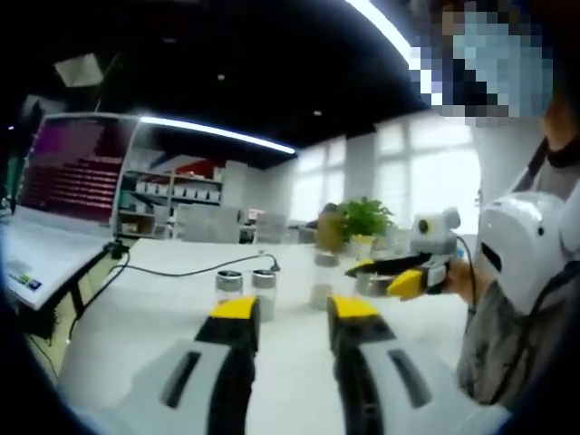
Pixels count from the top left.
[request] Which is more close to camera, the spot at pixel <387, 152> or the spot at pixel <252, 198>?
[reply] Going with the spot at pixel <387, 152>.
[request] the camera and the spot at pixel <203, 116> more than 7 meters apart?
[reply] No
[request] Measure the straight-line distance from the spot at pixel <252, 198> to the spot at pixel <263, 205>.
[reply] Straight line: 0.40 meters.
